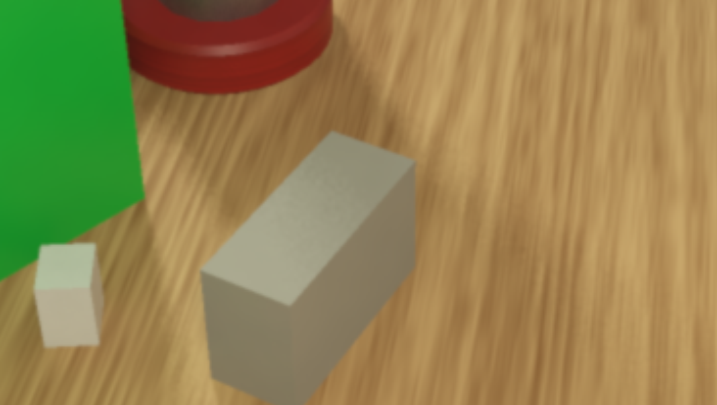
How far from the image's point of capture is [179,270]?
2.909 feet

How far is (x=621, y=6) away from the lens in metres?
1.059

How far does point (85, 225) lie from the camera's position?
0.907 metres

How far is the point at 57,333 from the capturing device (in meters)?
0.842

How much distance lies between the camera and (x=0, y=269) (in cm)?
87.9
